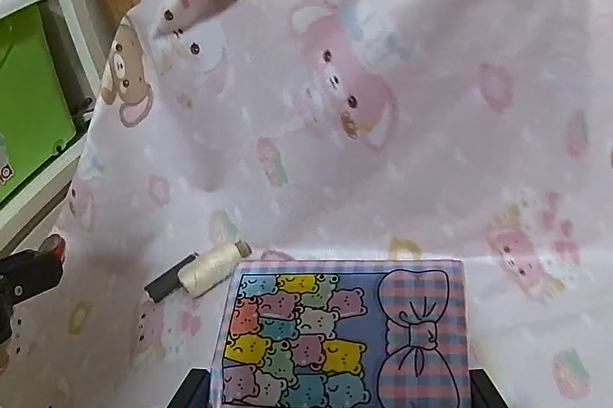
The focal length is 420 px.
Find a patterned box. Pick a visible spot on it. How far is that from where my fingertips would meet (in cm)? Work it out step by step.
Where the fingertips would meet: pixel (341, 381), depth ≈ 12.9 cm
Patterned box: pixel (324, 348), depth ≈ 11.1 cm
Ahead = object depth - fingertip depth = 11.1 - 12.9 = -1.8 cm
Right of the fingertips ≈ -0.5 cm
Down from the fingertips ≈ -1.4 cm
Total distance = √(ahead² + right² + down²) = √((-1.8)² + (-0.5)² + (-1.4)²) = 2.3 cm
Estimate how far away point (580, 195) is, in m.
0.235
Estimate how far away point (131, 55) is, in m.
0.268
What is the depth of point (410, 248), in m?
0.288
